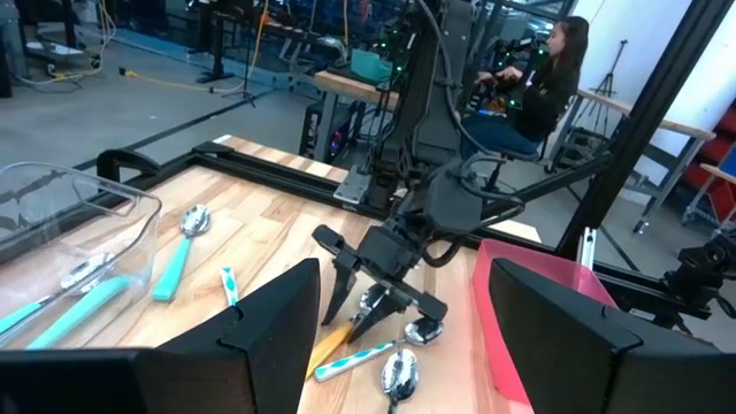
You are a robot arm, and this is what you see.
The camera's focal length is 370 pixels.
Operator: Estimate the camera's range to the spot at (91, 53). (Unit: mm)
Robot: 3533 mm.
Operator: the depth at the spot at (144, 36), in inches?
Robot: 179.0 in.
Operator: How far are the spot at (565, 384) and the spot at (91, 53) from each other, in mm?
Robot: 4669 mm.
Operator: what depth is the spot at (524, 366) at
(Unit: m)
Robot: 0.087 m.
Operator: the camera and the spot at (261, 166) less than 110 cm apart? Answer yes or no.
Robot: Yes.
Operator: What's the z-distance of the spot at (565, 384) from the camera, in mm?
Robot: 72 mm.
